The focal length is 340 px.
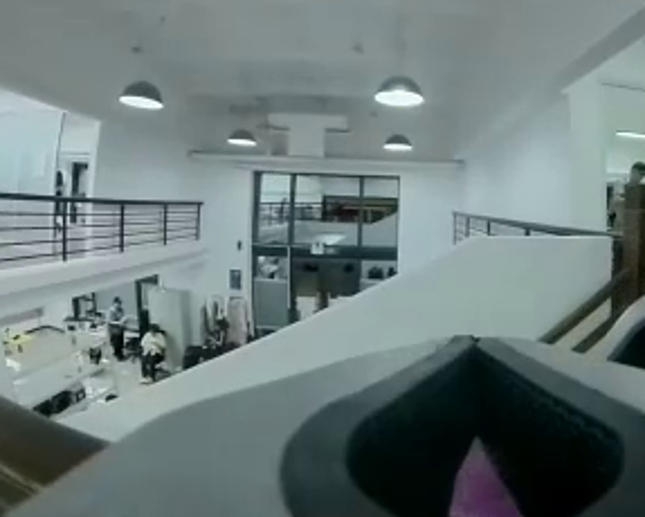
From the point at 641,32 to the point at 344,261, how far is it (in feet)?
23.906

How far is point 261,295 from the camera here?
847.3cm

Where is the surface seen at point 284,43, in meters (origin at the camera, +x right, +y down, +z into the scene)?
(-0.758, -3.018, 4.542)

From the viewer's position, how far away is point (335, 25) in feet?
12.763

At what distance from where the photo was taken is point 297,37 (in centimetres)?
429.3

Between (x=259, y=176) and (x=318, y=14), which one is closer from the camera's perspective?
(x=318, y=14)

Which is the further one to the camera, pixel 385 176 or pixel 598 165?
pixel 385 176

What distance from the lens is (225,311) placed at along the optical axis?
8204 mm

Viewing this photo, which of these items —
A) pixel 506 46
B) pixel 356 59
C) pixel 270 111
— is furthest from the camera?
pixel 270 111

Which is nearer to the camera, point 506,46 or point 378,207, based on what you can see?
point 506,46

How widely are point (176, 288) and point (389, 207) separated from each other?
5.315 metres

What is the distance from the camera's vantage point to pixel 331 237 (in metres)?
8.053

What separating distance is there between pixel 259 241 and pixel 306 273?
1301 mm

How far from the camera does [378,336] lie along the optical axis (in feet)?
5.495

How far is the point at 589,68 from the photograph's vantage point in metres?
1.540

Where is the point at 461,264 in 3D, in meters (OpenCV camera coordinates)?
(0.650, 0.046, 1.555)

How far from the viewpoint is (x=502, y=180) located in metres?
4.139

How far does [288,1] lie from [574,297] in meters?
4.255

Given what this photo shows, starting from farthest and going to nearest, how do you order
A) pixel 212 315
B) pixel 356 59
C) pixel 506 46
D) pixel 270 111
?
pixel 212 315, pixel 270 111, pixel 356 59, pixel 506 46

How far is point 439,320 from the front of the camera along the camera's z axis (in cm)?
160.3

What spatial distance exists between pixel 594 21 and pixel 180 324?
9129 millimetres

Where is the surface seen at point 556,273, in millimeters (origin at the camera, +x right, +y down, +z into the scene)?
(1137, 128, 1449)

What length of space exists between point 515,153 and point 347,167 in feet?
13.816
